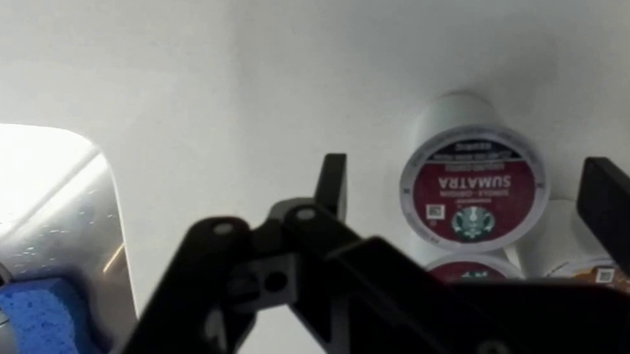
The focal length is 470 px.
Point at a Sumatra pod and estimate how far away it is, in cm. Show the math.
Position in the image: (474, 193)
Endpoints: (417, 234), (513, 130)
Apparent span = √((513 - 417)² + (234 - 130)²) = 142 px
Actual span ≈ 4.9 cm
Distance = focal length · actual span / apparent span = 470 · 4.9 / 142 = 16.2 cm
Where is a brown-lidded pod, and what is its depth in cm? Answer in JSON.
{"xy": [561, 232], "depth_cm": 19.0}
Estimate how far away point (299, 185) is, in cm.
21.0
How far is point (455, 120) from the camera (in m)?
0.160
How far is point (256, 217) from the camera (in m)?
0.218
